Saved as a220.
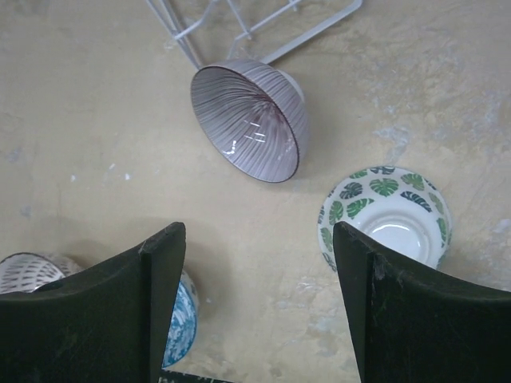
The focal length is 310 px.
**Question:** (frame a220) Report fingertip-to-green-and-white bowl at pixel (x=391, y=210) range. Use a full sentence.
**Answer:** From the end effector fingertips to the green-and-white bowl at pixel (x=391, y=210) it is 146 mm.

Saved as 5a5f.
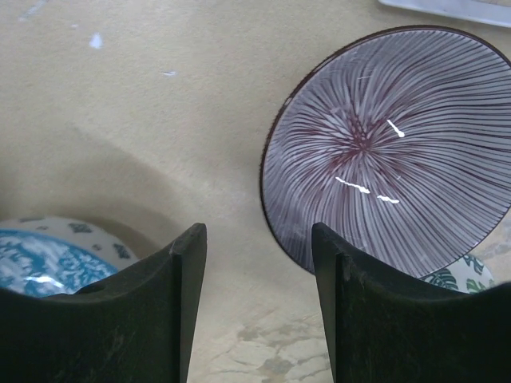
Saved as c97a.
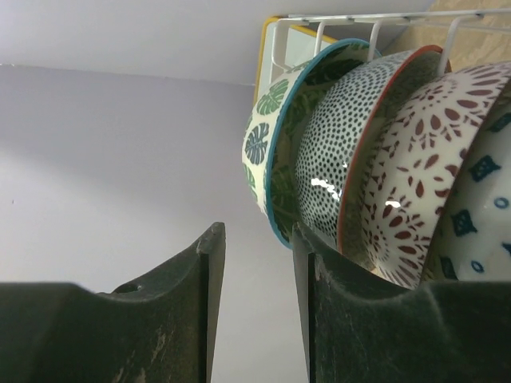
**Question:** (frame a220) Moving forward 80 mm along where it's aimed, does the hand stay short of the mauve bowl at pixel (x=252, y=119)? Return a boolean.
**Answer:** true

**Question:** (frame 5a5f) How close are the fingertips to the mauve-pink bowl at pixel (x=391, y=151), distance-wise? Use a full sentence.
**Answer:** The mauve-pink bowl at pixel (x=391, y=151) is located 82 mm from the end effector's fingertips.

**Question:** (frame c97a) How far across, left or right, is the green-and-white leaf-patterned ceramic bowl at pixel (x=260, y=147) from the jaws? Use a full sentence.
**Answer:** Measured left/right from the fingertips, the green-and-white leaf-patterned ceramic bowl at pixel (x=260, y=147) sits 1 mm to the right.

